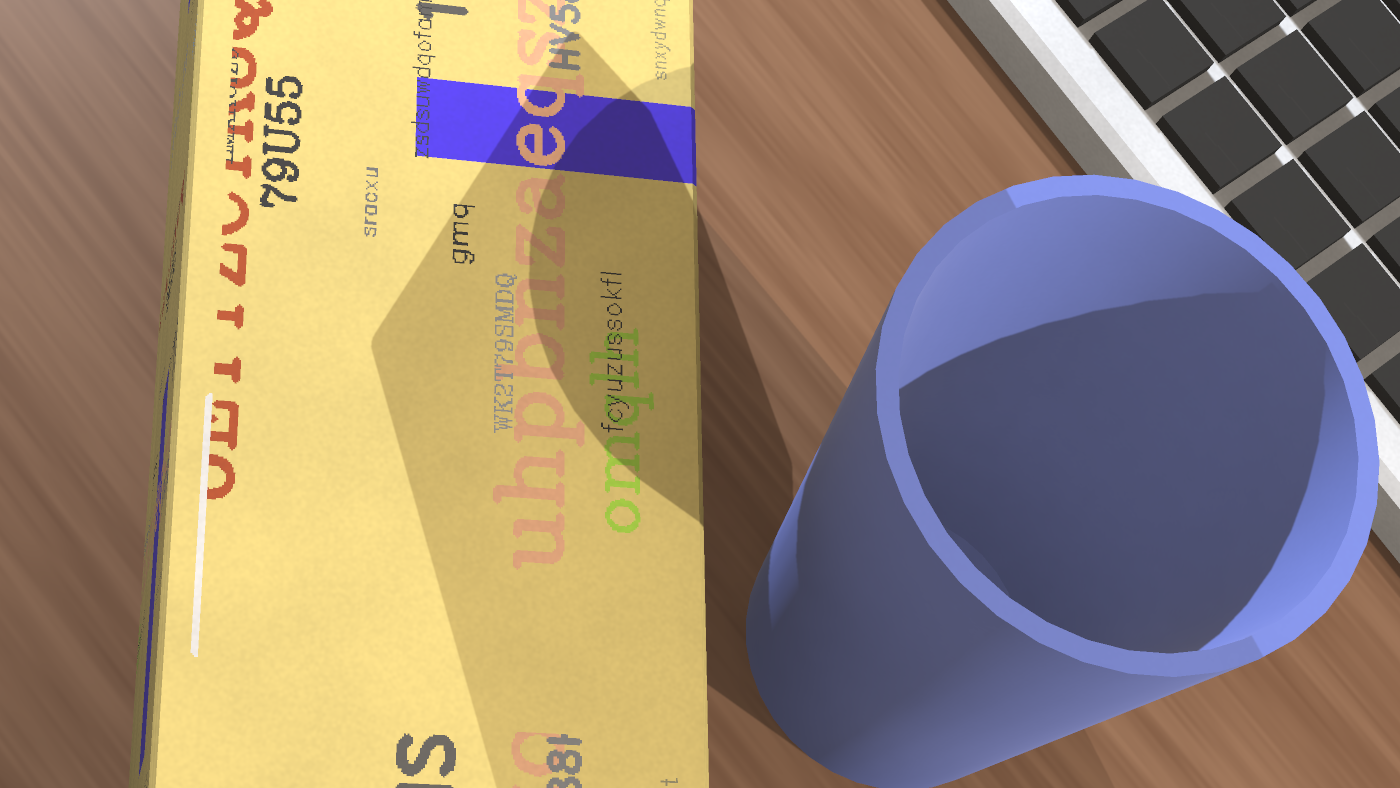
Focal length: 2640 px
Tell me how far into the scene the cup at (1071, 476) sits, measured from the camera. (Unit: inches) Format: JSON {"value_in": 15.9}
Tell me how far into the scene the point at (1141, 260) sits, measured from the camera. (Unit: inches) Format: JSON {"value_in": 14.3}
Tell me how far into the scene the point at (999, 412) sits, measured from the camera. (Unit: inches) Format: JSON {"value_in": 15.8}
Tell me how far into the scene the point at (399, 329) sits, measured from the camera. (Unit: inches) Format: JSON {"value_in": 14.1}
